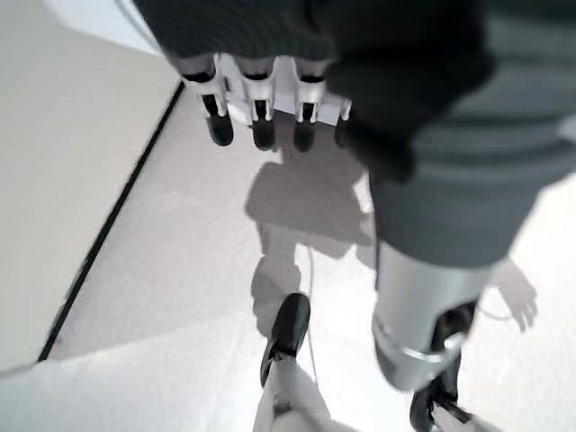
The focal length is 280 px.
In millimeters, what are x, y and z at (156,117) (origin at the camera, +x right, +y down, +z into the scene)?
(-323, -304, 709)

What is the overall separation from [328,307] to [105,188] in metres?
0.56

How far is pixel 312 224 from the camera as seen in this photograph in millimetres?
640

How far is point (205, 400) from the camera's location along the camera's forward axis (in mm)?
543

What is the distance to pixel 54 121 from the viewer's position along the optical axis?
0.47 m

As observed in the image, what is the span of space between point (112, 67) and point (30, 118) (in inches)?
7.60

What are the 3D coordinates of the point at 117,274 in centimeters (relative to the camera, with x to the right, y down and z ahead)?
(-36.0, 8.1, 60.3)

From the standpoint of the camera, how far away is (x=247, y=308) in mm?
589

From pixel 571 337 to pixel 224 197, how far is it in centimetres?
80.2

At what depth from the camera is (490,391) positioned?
54.8 centimetres

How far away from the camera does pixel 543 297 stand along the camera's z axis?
598 millimetres

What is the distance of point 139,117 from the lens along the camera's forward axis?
657mm

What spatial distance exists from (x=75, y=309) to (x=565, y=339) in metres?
1.02

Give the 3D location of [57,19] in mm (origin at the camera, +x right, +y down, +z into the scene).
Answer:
(-337, -324, 413)

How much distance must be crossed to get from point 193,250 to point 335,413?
44.3 cm

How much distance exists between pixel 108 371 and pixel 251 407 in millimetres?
293

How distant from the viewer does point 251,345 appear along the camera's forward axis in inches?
22.46

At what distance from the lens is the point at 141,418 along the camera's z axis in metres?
0.54
